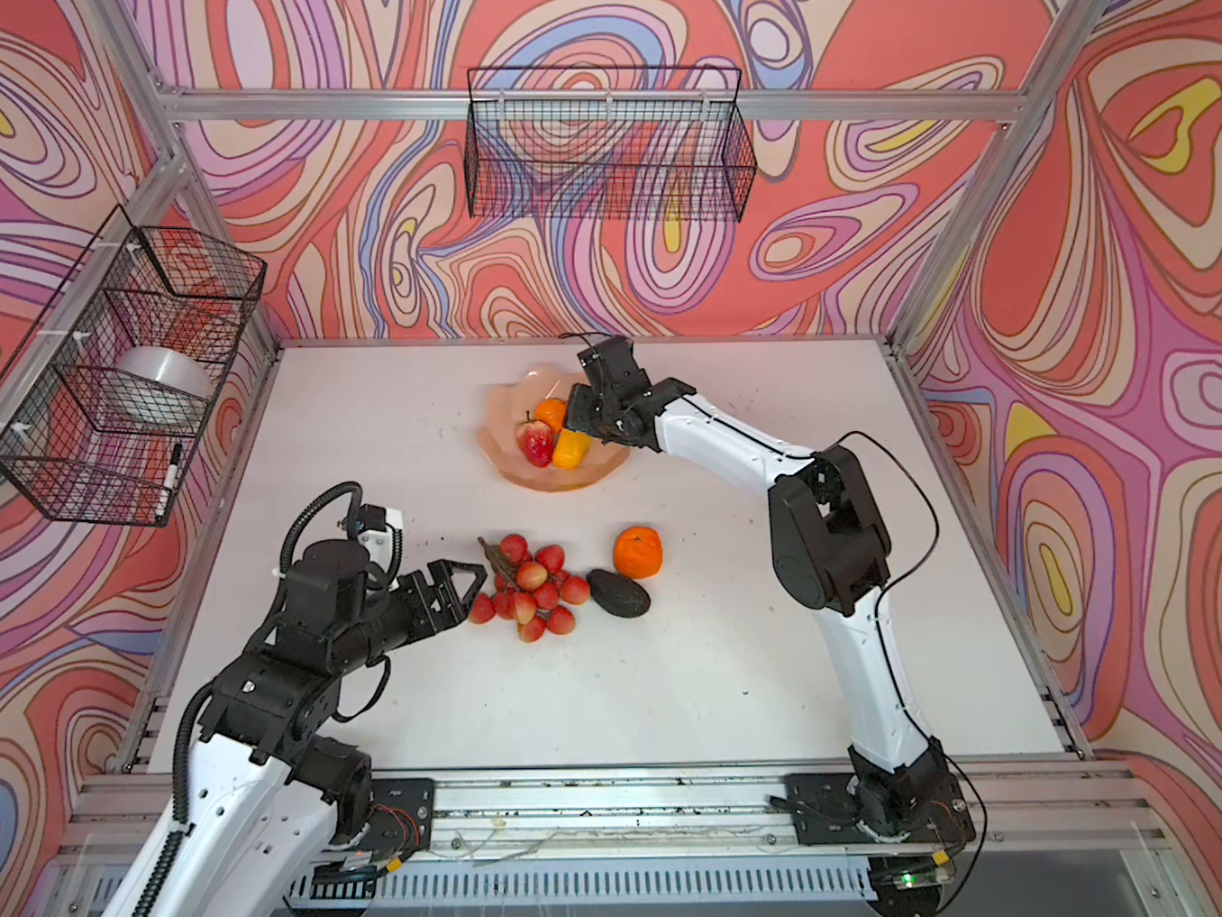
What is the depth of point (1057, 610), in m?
0.886
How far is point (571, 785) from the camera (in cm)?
78.3
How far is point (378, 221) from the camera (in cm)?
109.0
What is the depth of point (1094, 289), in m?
0.824
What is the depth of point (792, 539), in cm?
58.7
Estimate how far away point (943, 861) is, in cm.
71.7
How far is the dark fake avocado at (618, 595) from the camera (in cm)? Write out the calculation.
Physical span: about 8.7 cm
Edges: (587, 582), (649, 608)
Span in pixels = sqrt((649 - 587)^2 + (608 - 582)^2) = 67 px
Focal length: about 660 px
Distance from the camera = focal length * physical span / span in pixels = 660 * 8.7 / 67 = 85.7 cm
